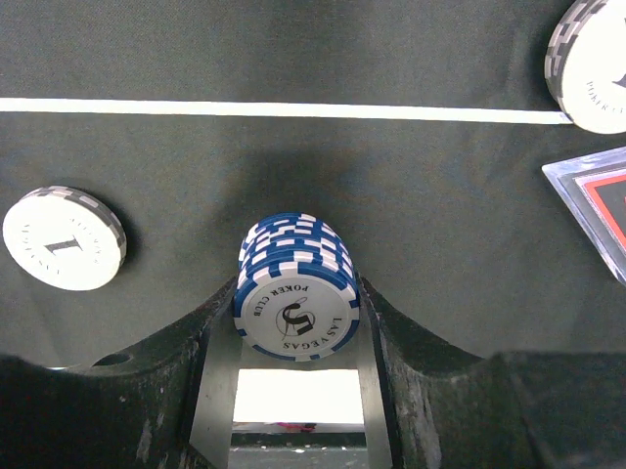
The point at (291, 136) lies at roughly 12.8 centimeters from the camera.
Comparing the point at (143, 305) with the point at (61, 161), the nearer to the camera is the point at (61, 161).
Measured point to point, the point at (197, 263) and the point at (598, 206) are 15.0 centimeters apart.
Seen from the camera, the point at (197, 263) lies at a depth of 15.3 centimeters.
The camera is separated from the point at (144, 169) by 13.3 centimeters.
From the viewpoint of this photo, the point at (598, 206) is 13.5 centimeters away.
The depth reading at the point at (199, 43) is 11.3 centimeters.
